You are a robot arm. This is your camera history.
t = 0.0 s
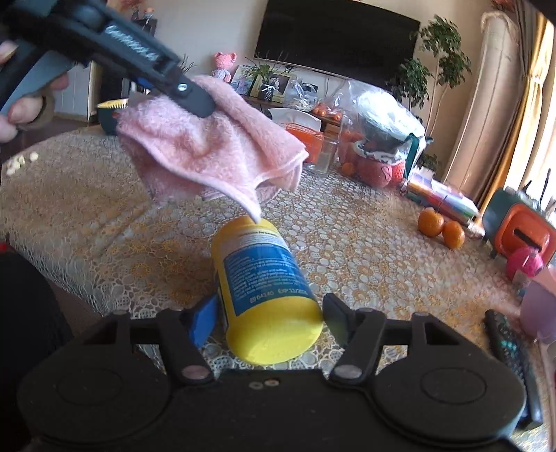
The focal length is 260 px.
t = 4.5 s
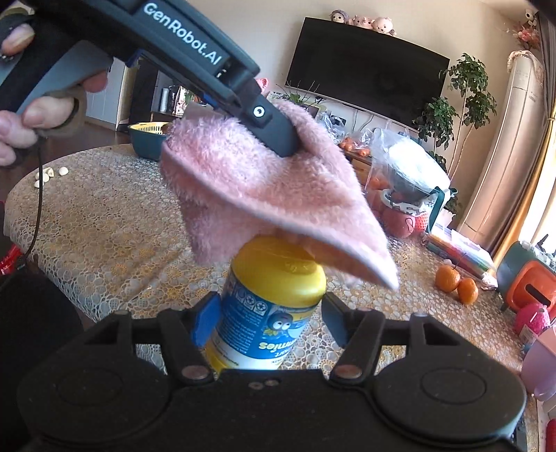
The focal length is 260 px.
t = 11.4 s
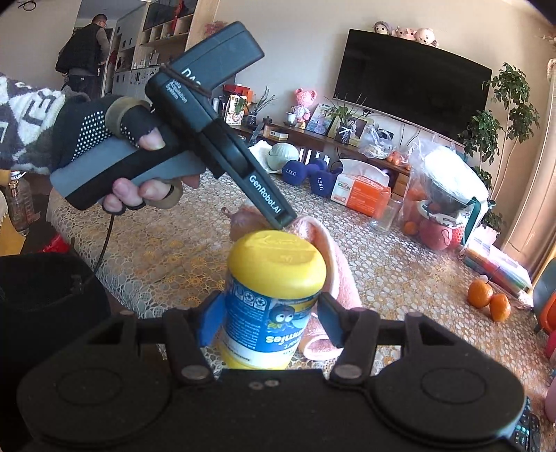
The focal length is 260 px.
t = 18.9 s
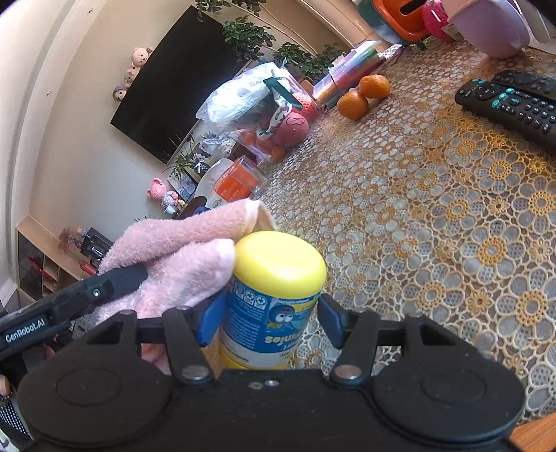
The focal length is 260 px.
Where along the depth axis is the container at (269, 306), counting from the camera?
It's roughly 115 millimetres from the lens.
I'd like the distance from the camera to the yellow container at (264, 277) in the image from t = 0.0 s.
130 millimetres, roughly.
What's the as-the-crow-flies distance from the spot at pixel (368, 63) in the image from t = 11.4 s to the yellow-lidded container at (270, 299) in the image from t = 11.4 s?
Straight line: 2144 millimetres.
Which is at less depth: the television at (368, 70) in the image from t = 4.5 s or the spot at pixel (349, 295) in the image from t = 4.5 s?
The spot at pixel (349, 295) in the image from t = 4.5 s is nearer the lens.
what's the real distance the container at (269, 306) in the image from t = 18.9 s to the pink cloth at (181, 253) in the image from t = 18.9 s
Just about 57 millimetres.
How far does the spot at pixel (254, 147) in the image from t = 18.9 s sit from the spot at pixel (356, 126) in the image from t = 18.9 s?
It comes to 286 millimetres.
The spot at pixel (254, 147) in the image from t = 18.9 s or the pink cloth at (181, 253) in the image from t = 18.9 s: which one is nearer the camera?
The pink cloth at (181, 253) in the image from t = 18.9 s is closest.
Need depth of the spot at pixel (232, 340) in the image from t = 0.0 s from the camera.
Close to 117 millimetres.
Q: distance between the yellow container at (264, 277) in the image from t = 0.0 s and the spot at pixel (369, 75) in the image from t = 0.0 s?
About 1912 millimetres apart.
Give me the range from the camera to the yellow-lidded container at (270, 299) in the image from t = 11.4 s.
Close to 120 millimetres.
